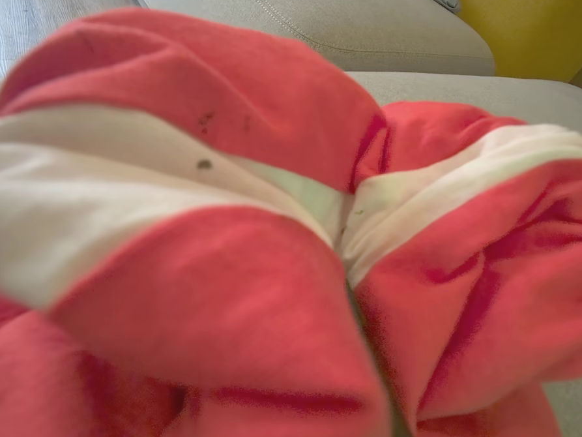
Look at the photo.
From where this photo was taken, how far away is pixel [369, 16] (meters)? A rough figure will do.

about 0.51 meters

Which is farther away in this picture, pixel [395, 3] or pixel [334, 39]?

pixel [395, 3]

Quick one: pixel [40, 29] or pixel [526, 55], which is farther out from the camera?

pixel [40, 29]

